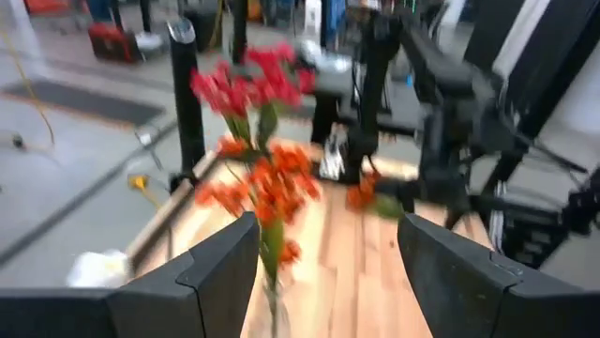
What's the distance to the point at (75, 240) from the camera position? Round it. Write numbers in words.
one hundred fifty-six centimetres
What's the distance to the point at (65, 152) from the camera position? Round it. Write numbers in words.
two hundred twelve centimetres
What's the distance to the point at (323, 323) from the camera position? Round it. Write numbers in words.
fifty-two centimetres
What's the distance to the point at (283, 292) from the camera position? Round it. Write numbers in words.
fifty-five centimetres
